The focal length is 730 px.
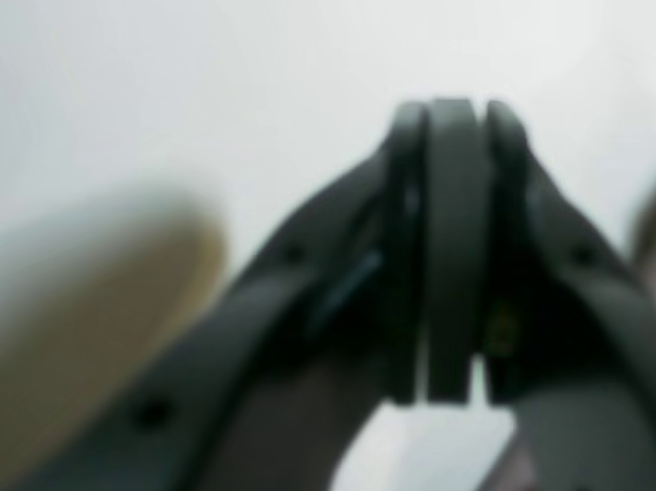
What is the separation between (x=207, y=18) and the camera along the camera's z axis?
142 millimetres

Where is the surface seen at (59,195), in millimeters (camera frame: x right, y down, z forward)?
(-47, -9, 139)

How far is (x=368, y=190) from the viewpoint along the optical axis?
98 mm

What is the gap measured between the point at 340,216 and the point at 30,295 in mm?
74

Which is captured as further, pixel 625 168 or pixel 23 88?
pixel 625 168

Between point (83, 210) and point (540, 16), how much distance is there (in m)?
0.123

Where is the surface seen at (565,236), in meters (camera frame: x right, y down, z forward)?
(0.030, -0.001, 0.087)

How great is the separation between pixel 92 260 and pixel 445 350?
3.01 inches

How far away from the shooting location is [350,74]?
0.533 feet

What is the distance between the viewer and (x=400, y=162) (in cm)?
9.9

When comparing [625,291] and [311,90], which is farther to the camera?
[311,90]

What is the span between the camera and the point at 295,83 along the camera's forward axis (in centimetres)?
15.6

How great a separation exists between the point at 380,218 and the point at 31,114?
0.229 feet

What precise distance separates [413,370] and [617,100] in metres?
0.152

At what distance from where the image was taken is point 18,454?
0.498 feet

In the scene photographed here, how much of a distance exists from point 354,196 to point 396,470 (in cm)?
14.5

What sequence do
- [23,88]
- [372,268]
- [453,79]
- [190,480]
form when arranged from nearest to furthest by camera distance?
[190,480], [372,268], [23,88], [453,79]

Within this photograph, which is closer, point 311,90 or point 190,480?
point 190,480

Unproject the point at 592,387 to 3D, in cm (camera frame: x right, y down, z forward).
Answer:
(2.8, 1.5, 7.5)

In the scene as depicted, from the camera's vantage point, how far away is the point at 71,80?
133 mm

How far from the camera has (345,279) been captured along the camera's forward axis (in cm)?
8.7

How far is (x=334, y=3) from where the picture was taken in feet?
0.508

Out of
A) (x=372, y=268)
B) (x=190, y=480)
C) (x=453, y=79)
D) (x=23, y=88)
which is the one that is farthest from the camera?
(x=453, y=79)
